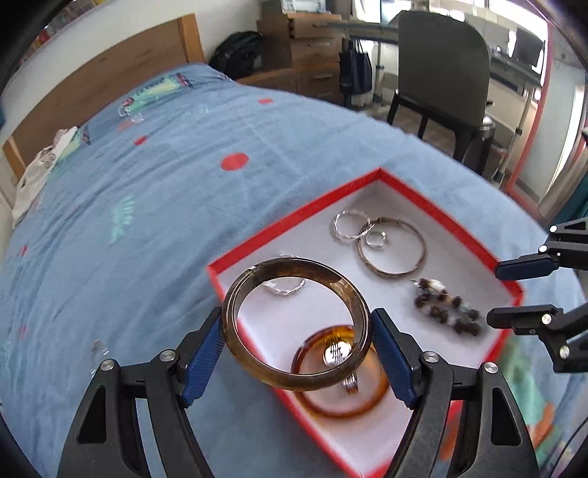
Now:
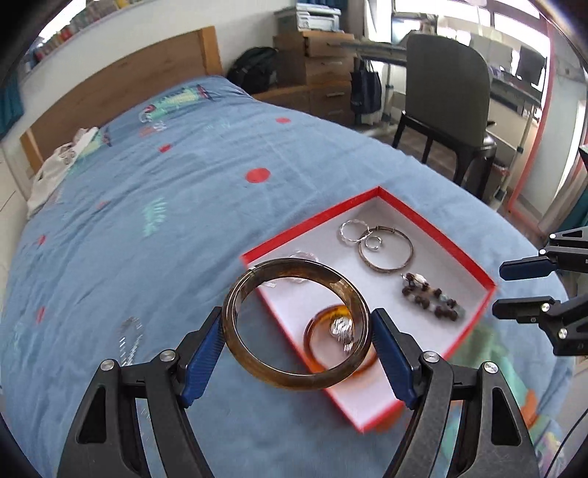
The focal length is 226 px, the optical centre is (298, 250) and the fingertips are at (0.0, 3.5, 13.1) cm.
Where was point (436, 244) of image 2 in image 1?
[451, 237]
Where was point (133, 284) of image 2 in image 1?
[101, 300]
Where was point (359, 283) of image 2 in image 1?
[360, 286]
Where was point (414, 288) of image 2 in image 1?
[429, 297]
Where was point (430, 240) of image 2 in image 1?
[444, 233]
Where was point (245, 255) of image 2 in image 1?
[214, 263]
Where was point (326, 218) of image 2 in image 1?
[316, 210]
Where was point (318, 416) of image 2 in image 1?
[314, 463]
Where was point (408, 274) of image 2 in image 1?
[421, 279]
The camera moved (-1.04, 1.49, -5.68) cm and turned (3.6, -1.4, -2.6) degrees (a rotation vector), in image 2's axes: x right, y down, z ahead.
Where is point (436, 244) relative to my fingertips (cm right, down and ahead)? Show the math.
Match in image 1: (451, 237)
Lens distortion: too large to triangulate
Estimated depth ≈ 23.6 cm
Right of the camera ≈ 16.7 cm
Down from the camera ≈ -0.8 cm
Offset = (right, down, depth) - fingertips = (16.7, -0.8, 23.6) - (0.0, 3.5, 13.1) = (16.7, -4.3, 10.5) cm
Is that point where the fingertips would close? no
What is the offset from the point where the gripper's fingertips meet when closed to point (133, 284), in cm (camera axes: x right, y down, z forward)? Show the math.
Match in image 1: (101, 300)
Lens distortion: too large to triangulate
Estimated depth ≈ 24.6 cm
Right of the camera ≈ -22.4 cm
Down from the camera ≈ 4.7 cm
Offset = (right, down, depth) - fingertips = (-22.4, 4.7, 24.6) - (0.0, 3.5, 13.1) = (-22.4, 1.2, 11.5) cm
Is that point where the fingertips would close? no
